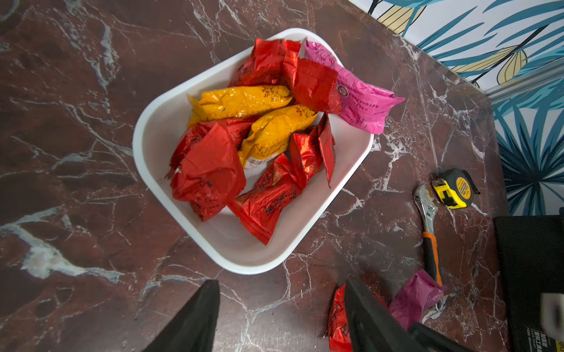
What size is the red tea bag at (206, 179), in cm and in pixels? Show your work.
True size ≈ 6.0 cm
Edge pixels: (188, 201), (235, 146)
Size in pixels = √((235 - 188)² + (201 - 146)²) = 72 px
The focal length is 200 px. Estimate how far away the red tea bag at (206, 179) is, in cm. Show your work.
Depth = focal length × true size / size in pixels = 200 × 6.0 / 72 = 16.7 cm
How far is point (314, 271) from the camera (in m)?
0.259
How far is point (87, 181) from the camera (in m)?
0.178
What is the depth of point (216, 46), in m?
0.253
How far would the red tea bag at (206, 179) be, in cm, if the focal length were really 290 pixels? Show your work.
Depth = focal length × true size / size in pixels = 290 × 6.0 / 72 = 24.2 cm
